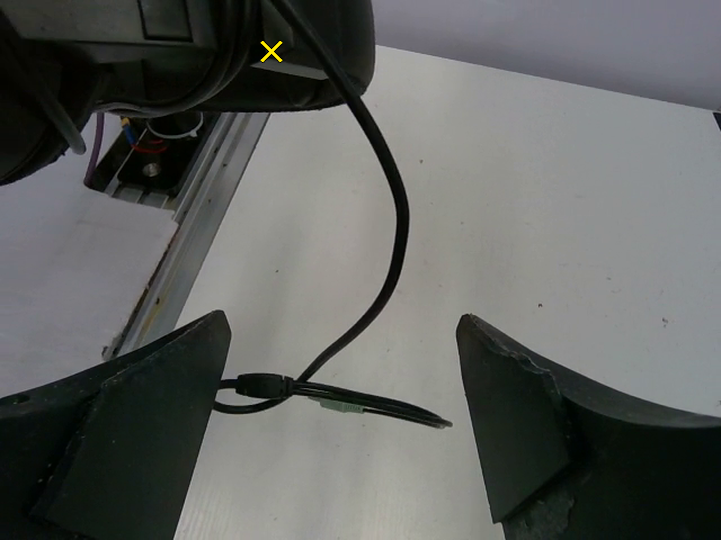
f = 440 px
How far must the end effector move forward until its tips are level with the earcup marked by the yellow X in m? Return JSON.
{"result_m": 0.021}
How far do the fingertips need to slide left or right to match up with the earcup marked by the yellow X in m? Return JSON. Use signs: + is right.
{"right_m": -0.014}
